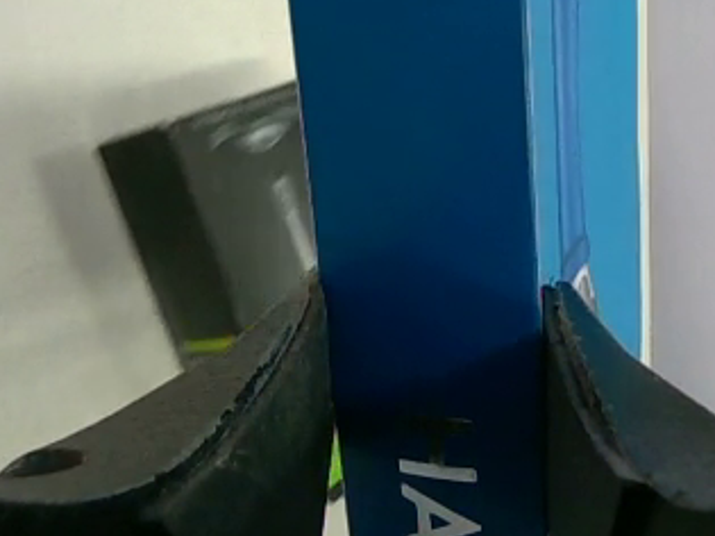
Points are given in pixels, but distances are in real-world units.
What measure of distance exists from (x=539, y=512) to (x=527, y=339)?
28 millimetres

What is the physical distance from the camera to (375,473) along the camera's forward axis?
0.14 m

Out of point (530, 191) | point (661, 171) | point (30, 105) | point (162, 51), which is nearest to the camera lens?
point (530, 191)

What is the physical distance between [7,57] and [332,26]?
0.31 m

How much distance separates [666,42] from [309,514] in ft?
2.39

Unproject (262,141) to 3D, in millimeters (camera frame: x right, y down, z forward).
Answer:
(-43, -58, 414)

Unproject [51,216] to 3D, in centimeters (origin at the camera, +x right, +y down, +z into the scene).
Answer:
(-12.9, -2.3, 39.9)

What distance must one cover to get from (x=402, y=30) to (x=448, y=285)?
0.04 metres

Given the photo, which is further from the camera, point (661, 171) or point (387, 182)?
point (661, 171)

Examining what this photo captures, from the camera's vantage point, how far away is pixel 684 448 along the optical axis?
0.08m

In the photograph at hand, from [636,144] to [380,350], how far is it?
10.8cm

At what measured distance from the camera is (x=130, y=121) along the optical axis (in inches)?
16.99

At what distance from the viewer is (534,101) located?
11.6 centimetres

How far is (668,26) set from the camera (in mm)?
745

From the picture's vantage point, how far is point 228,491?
3.18 inches

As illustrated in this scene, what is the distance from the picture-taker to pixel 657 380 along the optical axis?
0.10 m

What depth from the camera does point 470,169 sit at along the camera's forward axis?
0.392 ft

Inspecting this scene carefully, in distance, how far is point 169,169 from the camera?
1.275ft

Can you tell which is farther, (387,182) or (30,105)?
(30,105)

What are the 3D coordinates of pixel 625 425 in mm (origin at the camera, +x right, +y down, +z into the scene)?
(25, 15, 84)

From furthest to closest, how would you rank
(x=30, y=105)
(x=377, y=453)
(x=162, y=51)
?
(x=162, y=51) > (x=30, y=105) > (x=377, y=453)

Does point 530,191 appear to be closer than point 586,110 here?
Yes

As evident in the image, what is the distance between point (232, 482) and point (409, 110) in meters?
0.06
